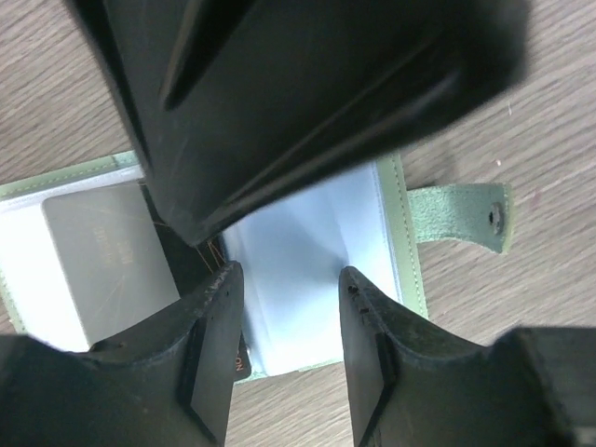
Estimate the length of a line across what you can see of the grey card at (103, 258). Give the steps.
True size ≈ 3.5 cm
Opposite edges: (64, 273), (158, 239)
Apparent size = √((158 − 64)² + (273 − 239)²) = 100 px
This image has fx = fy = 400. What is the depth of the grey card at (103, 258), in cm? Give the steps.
Depth = focal length × true size / apparent size = 400 × 3.5 / 100 = 14.0 cm
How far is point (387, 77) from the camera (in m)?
0.04
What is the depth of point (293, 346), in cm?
16.1
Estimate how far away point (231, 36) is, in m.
0.05
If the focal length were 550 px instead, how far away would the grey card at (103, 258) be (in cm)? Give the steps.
Depth = focal length × true size / apparent size = 550 × 3.5 / 100 = 19.2 cm
